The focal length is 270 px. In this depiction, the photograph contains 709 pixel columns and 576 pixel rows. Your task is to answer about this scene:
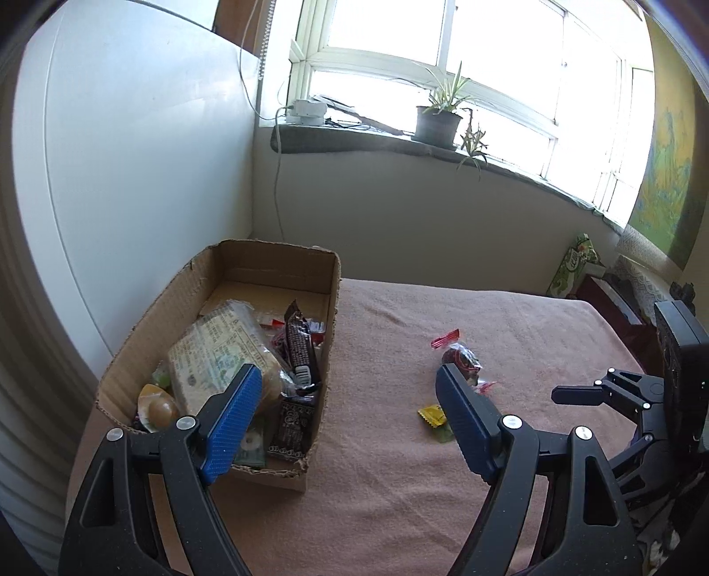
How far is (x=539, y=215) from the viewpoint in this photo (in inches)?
29.88

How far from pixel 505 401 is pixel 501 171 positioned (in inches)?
28.30

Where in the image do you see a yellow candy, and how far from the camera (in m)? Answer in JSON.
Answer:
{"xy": [432, 416], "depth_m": 0.225}

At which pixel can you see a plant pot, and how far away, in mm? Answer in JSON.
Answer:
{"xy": [437, 123], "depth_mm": 631}

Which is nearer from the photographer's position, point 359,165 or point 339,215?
point 359,165

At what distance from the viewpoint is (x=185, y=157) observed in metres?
0.32

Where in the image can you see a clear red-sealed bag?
[461,357]

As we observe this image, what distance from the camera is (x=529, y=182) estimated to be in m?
0.69

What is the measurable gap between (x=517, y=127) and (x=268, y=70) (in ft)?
4.87

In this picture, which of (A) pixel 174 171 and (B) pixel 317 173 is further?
(B) pixel 317 173

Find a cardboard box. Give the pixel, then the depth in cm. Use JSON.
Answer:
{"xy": [208, 283], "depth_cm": 31.2}

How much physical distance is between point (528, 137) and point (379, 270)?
56.82 inches

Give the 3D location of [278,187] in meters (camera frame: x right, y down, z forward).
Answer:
(-0.194, -0.296, 0.696)

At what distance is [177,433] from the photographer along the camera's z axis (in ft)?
0.21

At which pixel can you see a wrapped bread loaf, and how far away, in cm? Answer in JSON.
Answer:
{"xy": [213, 355], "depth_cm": 18.4}

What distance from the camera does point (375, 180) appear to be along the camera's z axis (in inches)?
27.40

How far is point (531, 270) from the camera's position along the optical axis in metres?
0.89

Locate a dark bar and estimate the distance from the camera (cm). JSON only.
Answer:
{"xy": [299, 346], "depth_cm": 20.7}

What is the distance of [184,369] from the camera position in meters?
0.18

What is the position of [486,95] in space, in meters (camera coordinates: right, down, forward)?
(0.784, -1.137, 1.099)

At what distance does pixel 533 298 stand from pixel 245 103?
74.7 centimetres

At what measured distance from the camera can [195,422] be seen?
0.227 feet

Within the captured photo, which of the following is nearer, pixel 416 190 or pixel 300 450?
pixel 300 450
